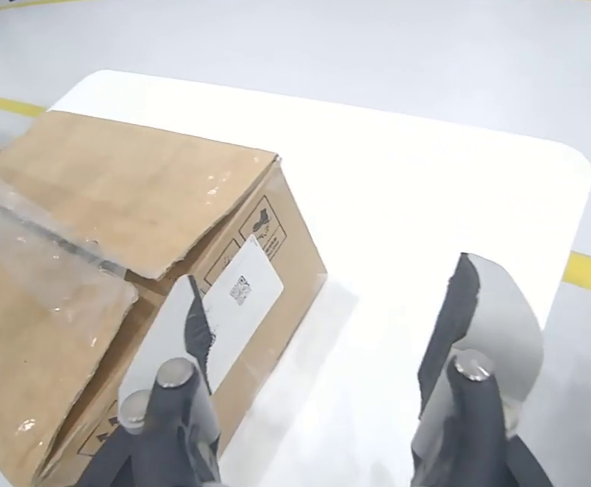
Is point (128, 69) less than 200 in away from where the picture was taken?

yes

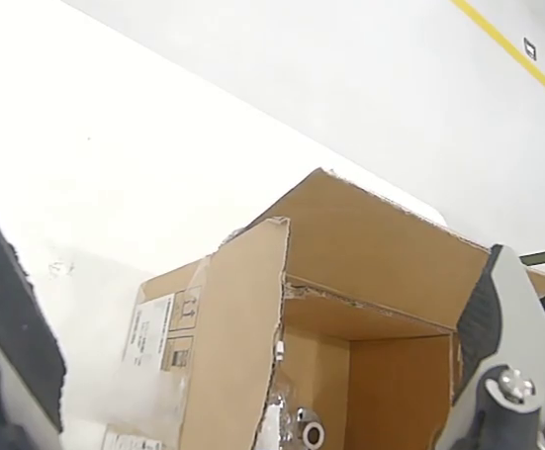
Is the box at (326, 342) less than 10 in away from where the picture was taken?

no

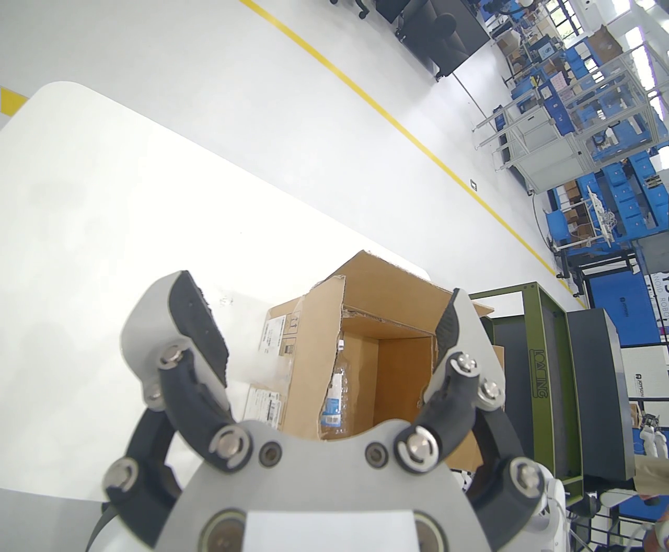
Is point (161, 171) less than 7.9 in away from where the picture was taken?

no

